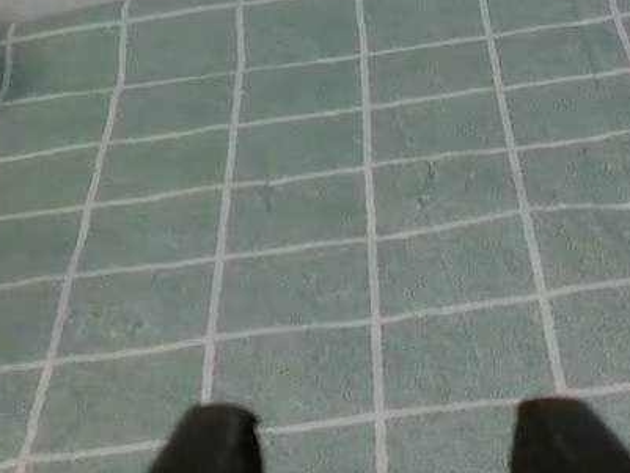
Question: Let me check the distance from pixel (0,252) to pixel (536,230). (Unit: m)
Answer: 0.162 m

Question: Which is closer: pixel (467,311), pixel (58,25)?
Answer: pixel (467,311)

Question: Camera distance of pixel (176,236)? (Unit: m)
Answer: 0.424 m

Question: depth of pixel (588,333)
(Unit: m)
Answer: 0.359 m

